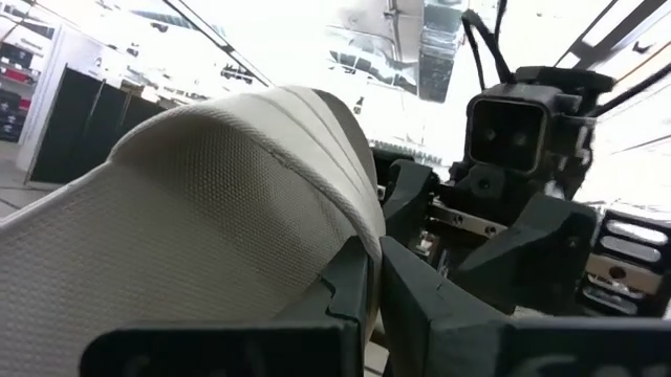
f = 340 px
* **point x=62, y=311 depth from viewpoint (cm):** 10.2
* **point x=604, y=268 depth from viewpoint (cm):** 17.3
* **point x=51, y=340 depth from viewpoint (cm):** 9.9
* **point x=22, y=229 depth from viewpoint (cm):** 9.8
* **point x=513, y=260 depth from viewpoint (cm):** 15.5
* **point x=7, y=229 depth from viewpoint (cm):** 9.6
